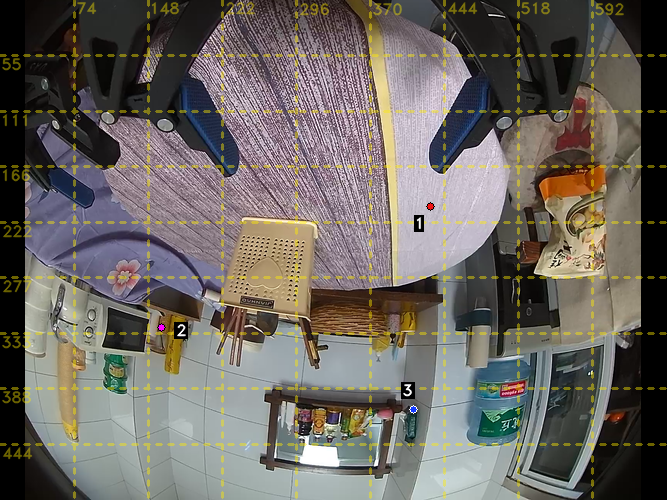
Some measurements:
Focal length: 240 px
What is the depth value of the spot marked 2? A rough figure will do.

100 cm

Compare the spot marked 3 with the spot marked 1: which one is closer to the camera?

The spot marked 1

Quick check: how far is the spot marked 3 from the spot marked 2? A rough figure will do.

142 cm

